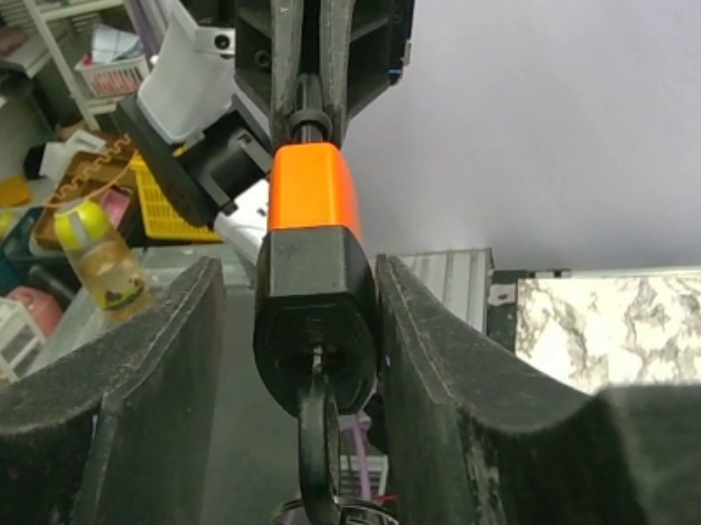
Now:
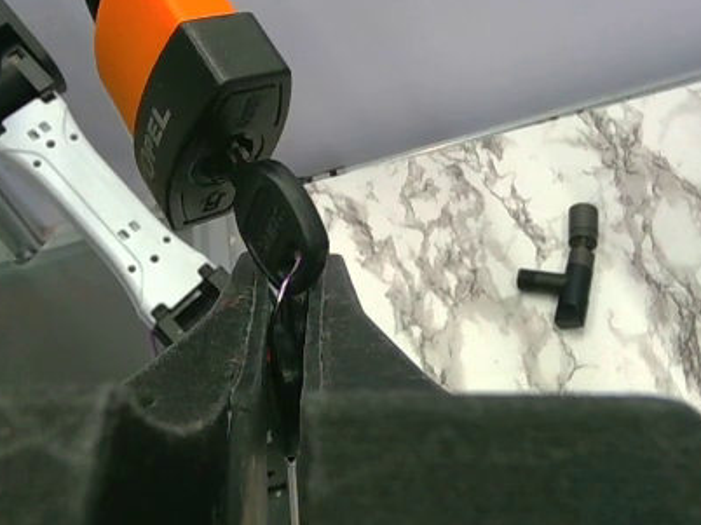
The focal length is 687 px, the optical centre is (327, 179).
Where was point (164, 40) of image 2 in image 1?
moved
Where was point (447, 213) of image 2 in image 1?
[673, 346]
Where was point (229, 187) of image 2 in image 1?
moved
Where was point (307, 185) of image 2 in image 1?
[529, 281]
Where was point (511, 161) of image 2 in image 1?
out of view
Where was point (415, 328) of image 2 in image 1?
hidden
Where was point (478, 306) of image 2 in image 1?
hidden
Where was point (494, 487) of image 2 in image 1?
on the gripper
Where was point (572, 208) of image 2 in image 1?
out of view
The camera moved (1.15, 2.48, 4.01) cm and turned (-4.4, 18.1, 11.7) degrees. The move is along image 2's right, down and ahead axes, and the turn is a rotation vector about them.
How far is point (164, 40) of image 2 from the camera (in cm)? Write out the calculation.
In image 1: it moved, so can't triangulate
Depth: about 12.3 cm
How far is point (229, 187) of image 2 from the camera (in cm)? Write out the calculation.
In image 1: it moved, so can't triangulate
Depth: about 13.7 cm
